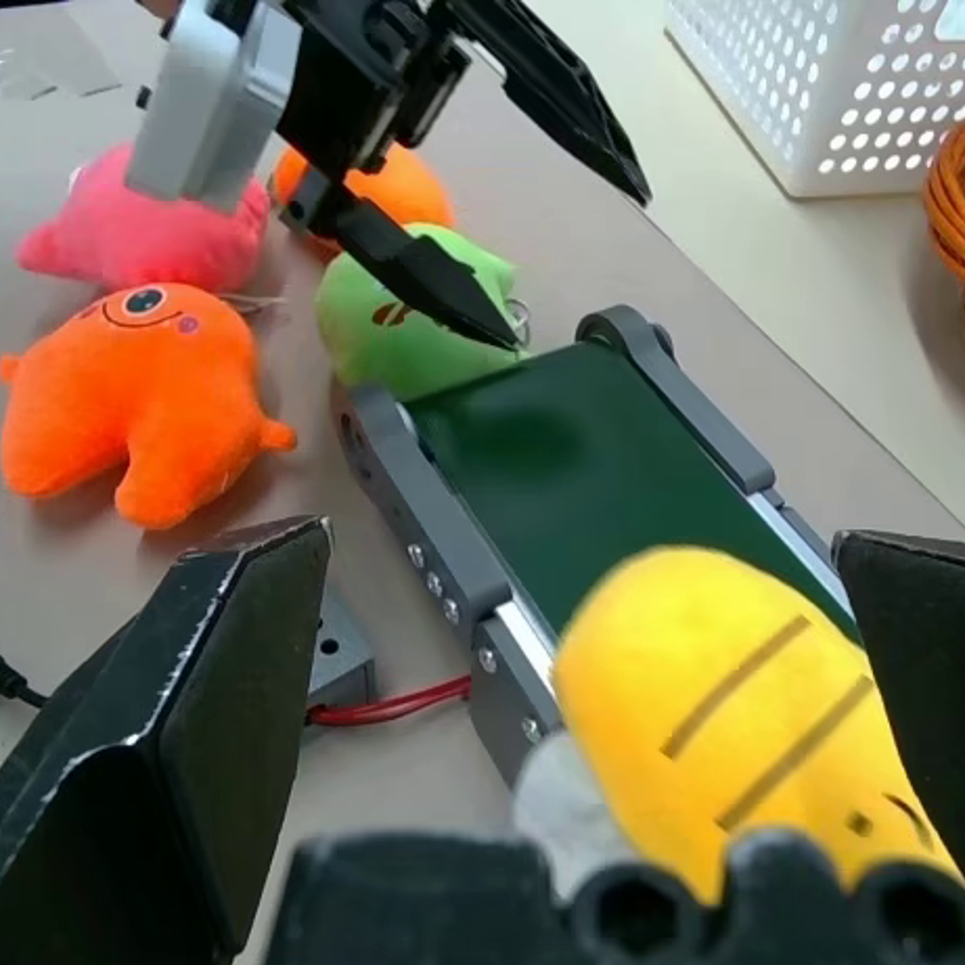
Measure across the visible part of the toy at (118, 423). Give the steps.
True size ≈ 9.5 cm
Endpoints: (11, 487), (252, 343)
Apparent size = √((252 - 11)² + (487 - 343)²) = 281 px
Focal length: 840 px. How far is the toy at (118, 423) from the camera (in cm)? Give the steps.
Depth = focal length × true size / apparent size = 840 × 9.5 / 281 = 28.4 cm
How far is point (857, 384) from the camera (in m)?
0.384
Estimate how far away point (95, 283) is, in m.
0.369
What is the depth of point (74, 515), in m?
0.293
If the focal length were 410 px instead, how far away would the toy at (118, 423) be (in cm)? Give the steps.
Depth = focal length × true size / apparent size = 410 × 9.5 / 281 = 13.9 cm
